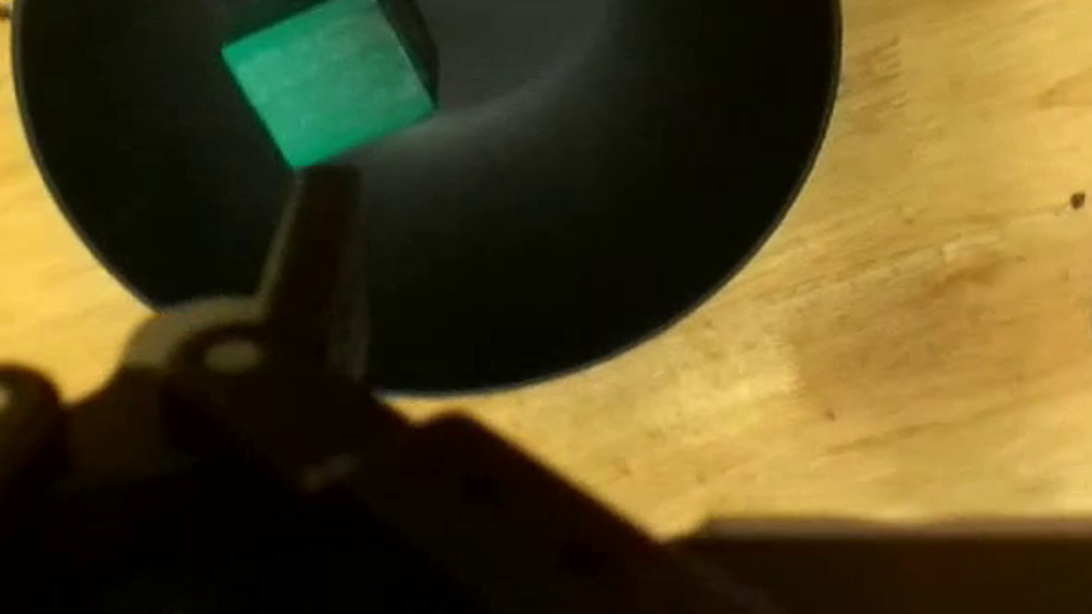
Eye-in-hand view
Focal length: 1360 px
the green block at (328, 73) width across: 4.2 cm.
